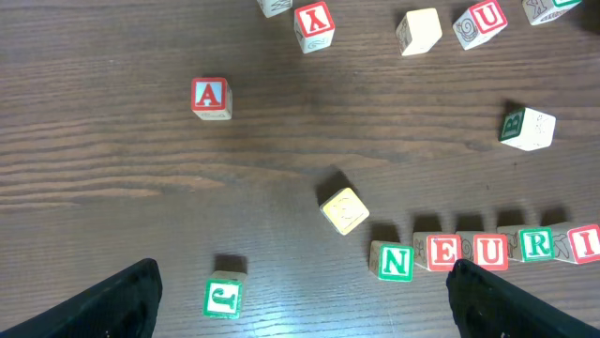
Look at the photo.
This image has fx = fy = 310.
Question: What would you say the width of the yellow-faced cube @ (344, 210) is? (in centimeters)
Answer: 3.2

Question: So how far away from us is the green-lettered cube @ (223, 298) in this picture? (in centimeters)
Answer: 24.8

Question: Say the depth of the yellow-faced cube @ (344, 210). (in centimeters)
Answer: 26.0

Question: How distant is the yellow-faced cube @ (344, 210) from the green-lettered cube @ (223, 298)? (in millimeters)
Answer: 123

